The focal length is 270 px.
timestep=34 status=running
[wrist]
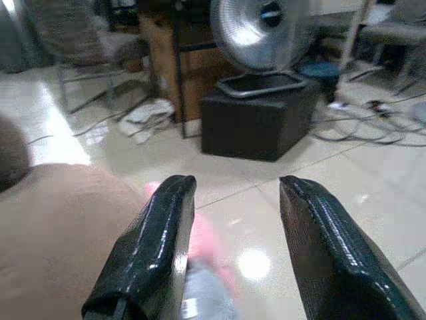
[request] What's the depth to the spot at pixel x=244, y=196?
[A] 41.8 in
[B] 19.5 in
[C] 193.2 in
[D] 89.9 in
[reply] [A] 41.8 in
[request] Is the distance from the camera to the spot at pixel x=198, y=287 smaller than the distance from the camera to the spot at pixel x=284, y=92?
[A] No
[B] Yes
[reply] [B] Yes
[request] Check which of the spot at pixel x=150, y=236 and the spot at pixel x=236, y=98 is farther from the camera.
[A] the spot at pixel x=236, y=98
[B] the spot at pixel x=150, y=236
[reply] [A] the spot at pixel x=236, y=98
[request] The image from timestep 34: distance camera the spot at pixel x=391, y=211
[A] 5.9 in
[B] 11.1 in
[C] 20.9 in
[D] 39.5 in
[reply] [D] 39.5 in
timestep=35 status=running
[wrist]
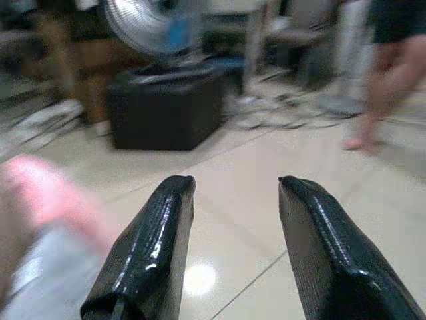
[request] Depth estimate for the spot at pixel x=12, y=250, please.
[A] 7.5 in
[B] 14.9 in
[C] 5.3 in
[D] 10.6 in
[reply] [B] 14.9 in
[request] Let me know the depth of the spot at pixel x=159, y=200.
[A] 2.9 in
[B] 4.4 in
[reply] [A] 2.9 in
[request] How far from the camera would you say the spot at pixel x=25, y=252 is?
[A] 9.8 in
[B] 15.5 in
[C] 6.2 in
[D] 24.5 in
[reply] [B] 15.5 in
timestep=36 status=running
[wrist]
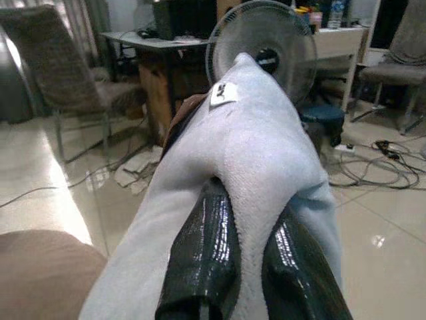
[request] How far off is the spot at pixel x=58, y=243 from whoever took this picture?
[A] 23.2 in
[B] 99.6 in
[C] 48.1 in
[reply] [A] 23.2 in
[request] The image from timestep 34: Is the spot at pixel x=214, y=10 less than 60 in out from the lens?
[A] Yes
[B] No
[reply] [A] Yes
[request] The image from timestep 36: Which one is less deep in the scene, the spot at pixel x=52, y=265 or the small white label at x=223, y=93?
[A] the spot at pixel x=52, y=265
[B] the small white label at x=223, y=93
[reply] [B] the small white label at x=223, y=93
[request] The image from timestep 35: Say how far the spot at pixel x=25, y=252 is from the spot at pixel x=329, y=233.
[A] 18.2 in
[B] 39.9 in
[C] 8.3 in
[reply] [A] 18.2 in
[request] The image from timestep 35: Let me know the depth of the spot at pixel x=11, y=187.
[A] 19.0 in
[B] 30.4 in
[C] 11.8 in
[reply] [A] 19.0 in
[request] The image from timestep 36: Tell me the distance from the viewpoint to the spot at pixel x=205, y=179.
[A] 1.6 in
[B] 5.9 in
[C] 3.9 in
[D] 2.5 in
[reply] [C] 3.9 in
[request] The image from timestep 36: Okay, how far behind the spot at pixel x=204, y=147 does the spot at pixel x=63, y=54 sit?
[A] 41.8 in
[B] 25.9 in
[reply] [A] 41.8 in
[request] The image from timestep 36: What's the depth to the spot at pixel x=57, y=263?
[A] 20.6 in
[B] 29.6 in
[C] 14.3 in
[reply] [A] 20.6 in
